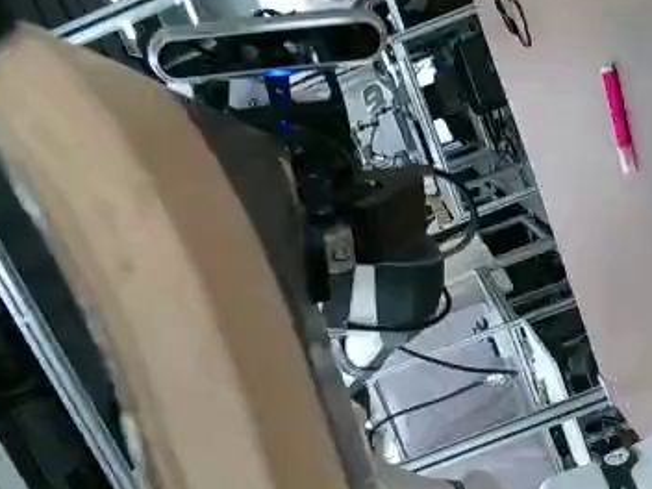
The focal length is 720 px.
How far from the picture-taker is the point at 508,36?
1241 mm

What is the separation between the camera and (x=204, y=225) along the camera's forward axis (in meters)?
0.115

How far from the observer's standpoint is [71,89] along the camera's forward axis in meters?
0.112

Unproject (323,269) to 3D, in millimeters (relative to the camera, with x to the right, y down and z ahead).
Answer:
(-1, 14, 380)

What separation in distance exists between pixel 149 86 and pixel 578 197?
110.4 cm

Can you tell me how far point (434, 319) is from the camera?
44.0 cm

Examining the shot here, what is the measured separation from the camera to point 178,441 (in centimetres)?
10.5

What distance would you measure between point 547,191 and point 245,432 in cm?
136.7

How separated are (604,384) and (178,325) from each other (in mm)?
1564

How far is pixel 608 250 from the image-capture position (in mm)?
1076

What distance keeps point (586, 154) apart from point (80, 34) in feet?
3.279

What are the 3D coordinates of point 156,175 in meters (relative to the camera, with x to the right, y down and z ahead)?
(-0.025, -0.010, 0.112)

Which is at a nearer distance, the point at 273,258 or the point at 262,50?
the point at 273,258

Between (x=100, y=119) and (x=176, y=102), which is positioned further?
(x=176, y=102)

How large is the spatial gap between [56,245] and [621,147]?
2.604 ft

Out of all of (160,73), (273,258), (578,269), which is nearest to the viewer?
(273,258)

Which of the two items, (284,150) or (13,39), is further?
(284,150)

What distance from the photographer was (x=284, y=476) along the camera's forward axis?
0.345 feet

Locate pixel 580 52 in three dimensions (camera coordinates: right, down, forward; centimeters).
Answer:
(31.2, -23.5, 86.9)

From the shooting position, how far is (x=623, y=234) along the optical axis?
3.147ft

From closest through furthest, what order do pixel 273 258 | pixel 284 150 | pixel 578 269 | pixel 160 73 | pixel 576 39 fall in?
pixel 273 258
pixel 284 150
pixel 160 73
pixel 576 39
pixel 578 269

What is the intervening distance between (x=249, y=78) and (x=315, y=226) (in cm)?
9.2

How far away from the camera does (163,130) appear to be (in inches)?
4.74
